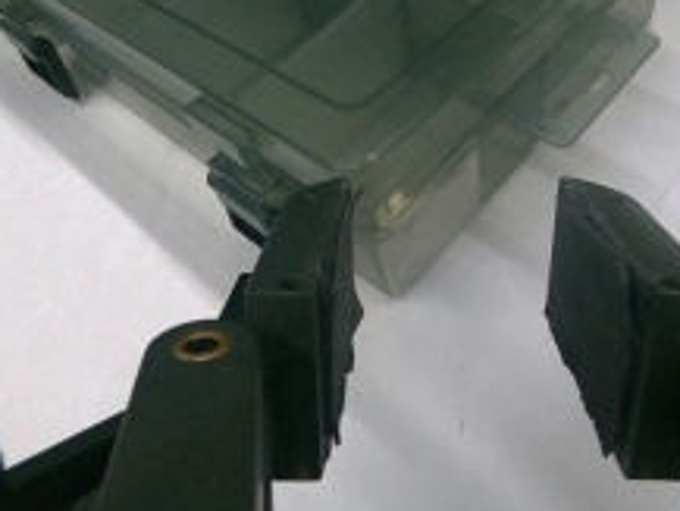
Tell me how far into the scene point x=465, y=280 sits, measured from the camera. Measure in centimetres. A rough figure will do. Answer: about 17 centimetres
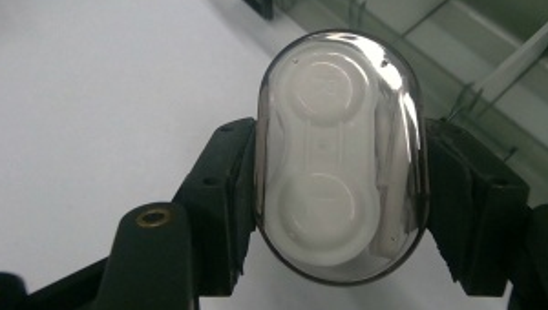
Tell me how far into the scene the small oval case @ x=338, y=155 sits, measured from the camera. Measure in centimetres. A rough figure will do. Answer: about 8 centimetres
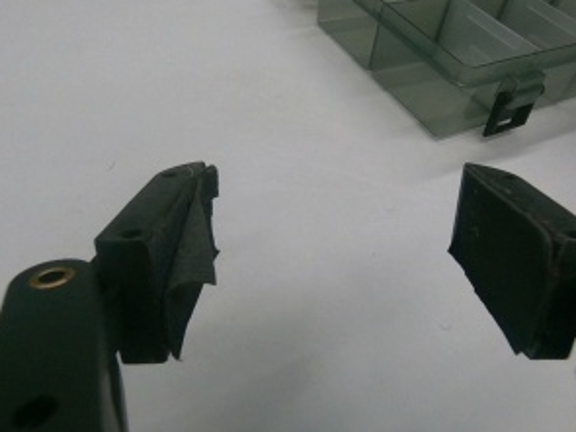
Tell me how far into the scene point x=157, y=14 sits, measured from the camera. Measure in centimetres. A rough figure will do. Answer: about 27 centimetres
